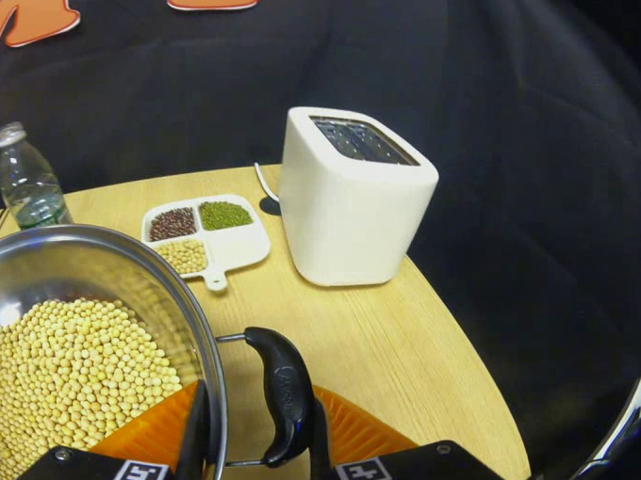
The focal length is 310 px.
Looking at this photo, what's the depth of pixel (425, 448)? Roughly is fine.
66 millimeters
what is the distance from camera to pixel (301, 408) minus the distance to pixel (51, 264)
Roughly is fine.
-61 millimeters
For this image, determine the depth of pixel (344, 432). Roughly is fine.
85 millimeters
